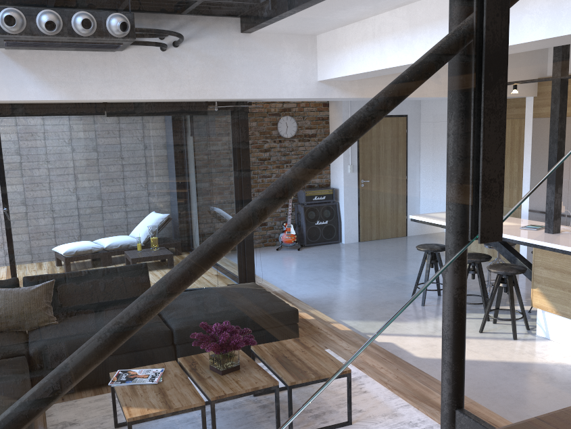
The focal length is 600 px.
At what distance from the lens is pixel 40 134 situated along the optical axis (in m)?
0.41

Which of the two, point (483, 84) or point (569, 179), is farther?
point (569, 179)

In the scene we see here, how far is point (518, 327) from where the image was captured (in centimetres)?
569

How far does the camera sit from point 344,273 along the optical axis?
52cm

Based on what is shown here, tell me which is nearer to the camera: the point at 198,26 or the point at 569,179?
the point at 198,26

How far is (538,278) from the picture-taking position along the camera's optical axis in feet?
17.4

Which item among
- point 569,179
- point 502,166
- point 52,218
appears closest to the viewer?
point 52,218

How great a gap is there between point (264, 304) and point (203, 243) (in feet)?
0.24

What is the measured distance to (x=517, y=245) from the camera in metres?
7.87

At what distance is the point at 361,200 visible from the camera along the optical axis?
0.51 metres

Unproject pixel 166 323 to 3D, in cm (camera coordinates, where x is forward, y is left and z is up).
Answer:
(46, 9, -8)

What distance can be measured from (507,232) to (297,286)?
566cm

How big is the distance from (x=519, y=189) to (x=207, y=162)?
316mm

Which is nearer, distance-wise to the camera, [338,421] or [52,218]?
[52,218]

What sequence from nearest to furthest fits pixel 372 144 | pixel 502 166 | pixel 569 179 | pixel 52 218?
pixel 52 218 → pixel 372 144 → pixel 502 166 → pixel 569 179

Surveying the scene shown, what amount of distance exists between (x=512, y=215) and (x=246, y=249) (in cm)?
805

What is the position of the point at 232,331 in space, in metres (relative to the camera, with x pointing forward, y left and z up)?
(0.48, 0.04, -0.09)

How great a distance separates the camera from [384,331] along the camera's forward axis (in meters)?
5.72

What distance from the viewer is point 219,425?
0.48 meters

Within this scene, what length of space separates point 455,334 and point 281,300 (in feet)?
0.75

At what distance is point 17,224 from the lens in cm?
41

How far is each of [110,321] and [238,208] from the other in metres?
0.13

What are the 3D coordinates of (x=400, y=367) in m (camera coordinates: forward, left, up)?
(4.61, -0.90, -1.19)
